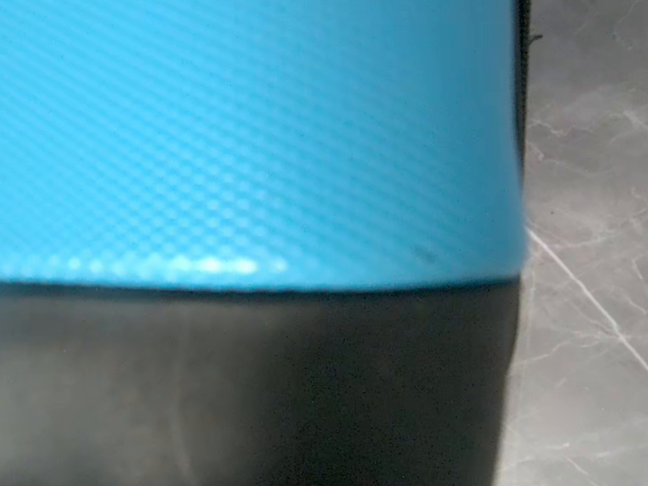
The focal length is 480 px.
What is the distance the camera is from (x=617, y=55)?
236 millimetres

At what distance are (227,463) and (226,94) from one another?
37 mm

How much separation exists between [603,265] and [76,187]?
0.812 feet

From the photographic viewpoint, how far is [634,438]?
0.241 meters

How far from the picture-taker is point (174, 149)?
0.050 m

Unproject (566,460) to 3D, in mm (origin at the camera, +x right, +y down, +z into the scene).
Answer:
(116, 99, 247)

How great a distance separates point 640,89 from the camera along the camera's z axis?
0.234m

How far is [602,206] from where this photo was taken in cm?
24.0

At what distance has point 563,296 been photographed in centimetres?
24.4

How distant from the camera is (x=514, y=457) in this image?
0.825ft

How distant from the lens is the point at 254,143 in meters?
0.050

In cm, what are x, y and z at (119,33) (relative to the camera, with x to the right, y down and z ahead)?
(-2.3, -2.2, 5.1)

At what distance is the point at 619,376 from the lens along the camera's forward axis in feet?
0.790

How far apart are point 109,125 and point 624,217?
24.8 cm

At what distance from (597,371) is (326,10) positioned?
9.62 inches

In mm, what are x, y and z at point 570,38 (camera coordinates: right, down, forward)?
(117, -92, 239)

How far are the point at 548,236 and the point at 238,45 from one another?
0.747 ft

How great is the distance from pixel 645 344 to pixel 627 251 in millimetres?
41
